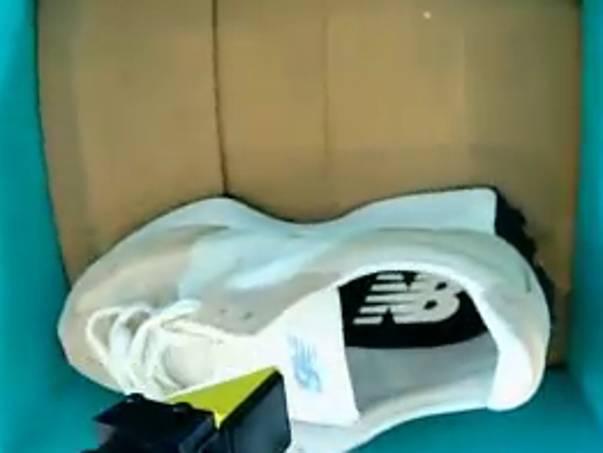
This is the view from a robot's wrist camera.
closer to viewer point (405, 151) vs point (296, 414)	point (296, 414)
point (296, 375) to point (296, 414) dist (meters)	0.023
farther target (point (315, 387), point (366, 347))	point (366, 347)
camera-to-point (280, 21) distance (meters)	0.258
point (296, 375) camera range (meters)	0.194
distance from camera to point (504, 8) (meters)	0.230
